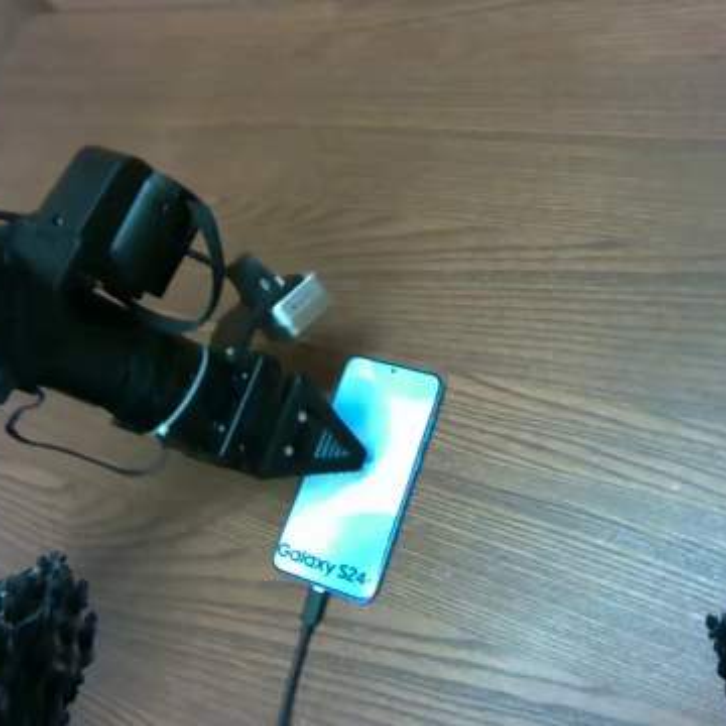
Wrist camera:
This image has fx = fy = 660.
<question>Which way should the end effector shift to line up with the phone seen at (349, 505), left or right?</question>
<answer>left</answer>
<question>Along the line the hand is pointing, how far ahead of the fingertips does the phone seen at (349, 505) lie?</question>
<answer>around 29.0 cm</answer>
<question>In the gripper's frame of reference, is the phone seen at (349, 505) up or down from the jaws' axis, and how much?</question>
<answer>20.1 cm down</answer>
